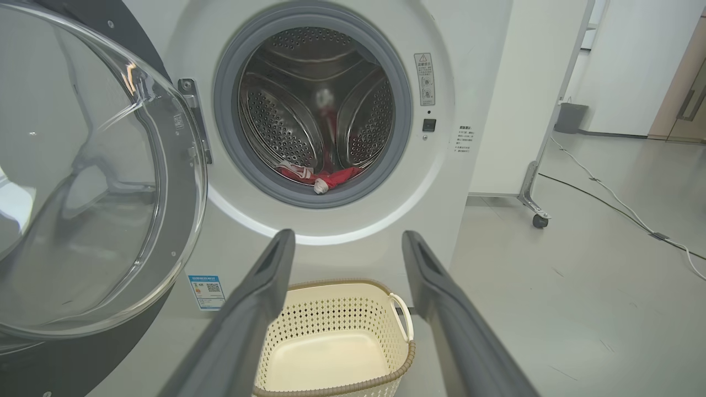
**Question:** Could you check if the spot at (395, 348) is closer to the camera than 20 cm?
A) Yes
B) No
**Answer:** B)

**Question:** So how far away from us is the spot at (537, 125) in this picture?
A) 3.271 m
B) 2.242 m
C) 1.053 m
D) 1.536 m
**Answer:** C)

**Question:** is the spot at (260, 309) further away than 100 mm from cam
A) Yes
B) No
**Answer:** B)

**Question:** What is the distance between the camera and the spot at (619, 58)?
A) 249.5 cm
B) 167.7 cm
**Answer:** A)

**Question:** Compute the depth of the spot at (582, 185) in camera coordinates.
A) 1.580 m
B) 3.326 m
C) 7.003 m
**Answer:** A)

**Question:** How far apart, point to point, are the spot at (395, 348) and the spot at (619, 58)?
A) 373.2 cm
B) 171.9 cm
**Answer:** A)

